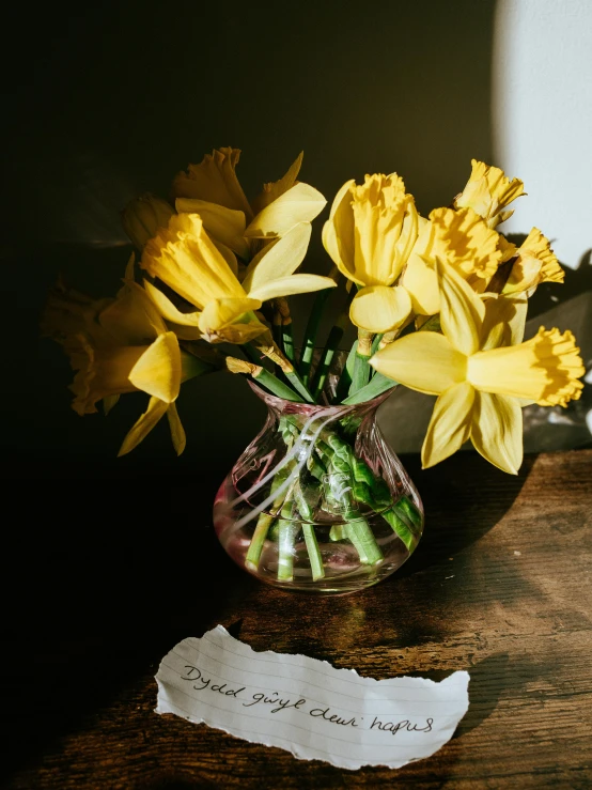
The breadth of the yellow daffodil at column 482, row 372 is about 3.4 inches.
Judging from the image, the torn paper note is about 5.7 inches long.
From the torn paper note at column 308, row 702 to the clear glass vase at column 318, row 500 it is 4.0 inches.
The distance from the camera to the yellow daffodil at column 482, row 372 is 19.5 inches.
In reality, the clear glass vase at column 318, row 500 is 4.1 inches wide.
